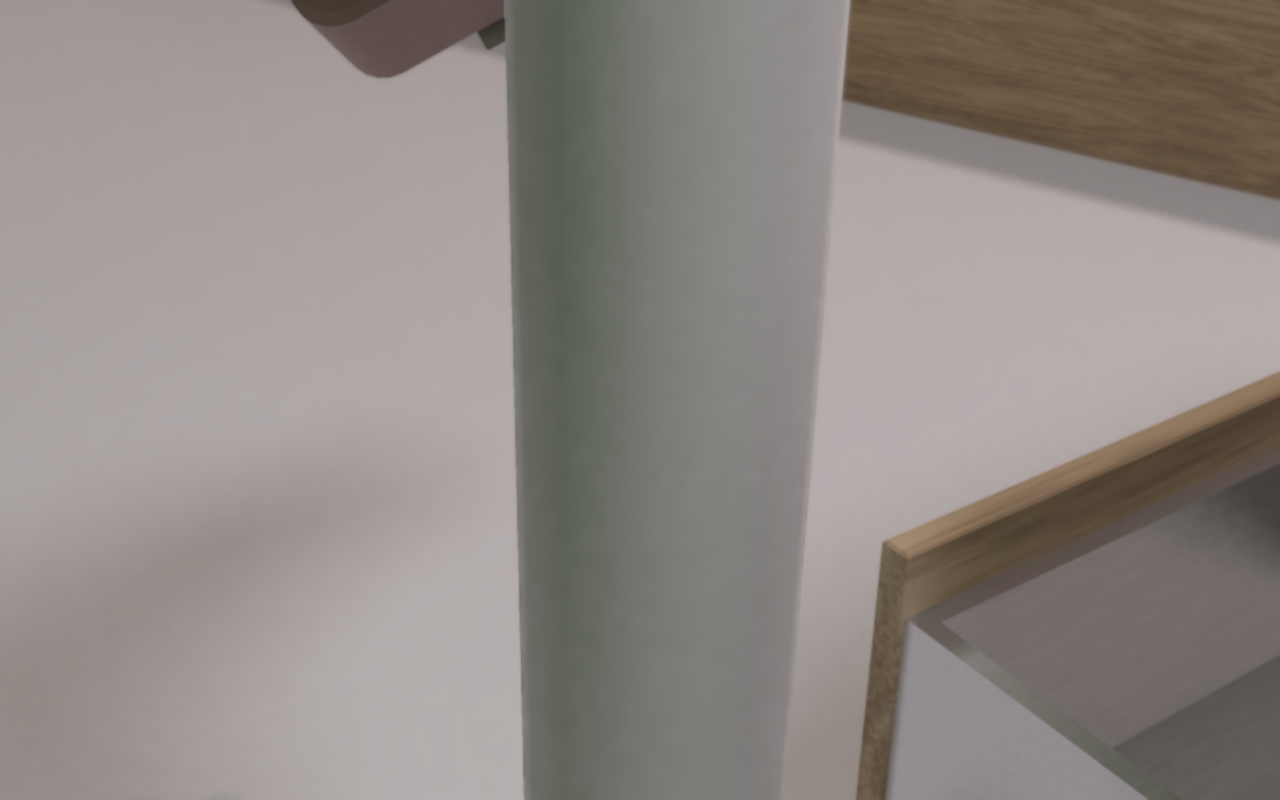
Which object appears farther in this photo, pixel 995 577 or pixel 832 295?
pixel 832 295

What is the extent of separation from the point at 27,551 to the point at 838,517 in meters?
0.38

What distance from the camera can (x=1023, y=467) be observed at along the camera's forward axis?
0.89 m

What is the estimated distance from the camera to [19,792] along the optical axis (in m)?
0.68

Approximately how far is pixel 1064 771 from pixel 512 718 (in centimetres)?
26.1

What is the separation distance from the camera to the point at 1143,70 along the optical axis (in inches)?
46.89

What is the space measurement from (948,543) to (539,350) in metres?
0.31

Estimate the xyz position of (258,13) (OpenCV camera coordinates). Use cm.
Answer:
(-32.1, -32.5, 148.2)

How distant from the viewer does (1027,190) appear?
46.71 inches

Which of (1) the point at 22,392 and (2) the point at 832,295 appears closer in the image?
(1) the point at 22,392

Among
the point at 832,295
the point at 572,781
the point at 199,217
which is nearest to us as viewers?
the point at 572,781

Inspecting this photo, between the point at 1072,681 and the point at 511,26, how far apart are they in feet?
1.43

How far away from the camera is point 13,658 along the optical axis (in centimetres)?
74.5

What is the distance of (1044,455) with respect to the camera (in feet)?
2.94

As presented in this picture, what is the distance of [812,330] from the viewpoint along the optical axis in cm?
29.1

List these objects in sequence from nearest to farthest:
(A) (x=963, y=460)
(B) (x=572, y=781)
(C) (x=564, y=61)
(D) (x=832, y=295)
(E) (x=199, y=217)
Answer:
(C) (x=564, y=61) → (B) (x=572, y=781) → (A) (x=963, y=460) → (D) (x=832, y=295) → (E) (x=199, y=217)

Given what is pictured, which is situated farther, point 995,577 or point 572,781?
point 995,577

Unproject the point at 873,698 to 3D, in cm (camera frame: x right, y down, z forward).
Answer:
(7.9, 10.1, 59.6)

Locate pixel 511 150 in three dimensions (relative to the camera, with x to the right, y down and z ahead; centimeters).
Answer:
(-2.1, -4.0, 28.3)

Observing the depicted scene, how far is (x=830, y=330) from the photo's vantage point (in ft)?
3.31

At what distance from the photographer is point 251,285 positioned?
3.437ft

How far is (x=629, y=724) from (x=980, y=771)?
274 millimetres
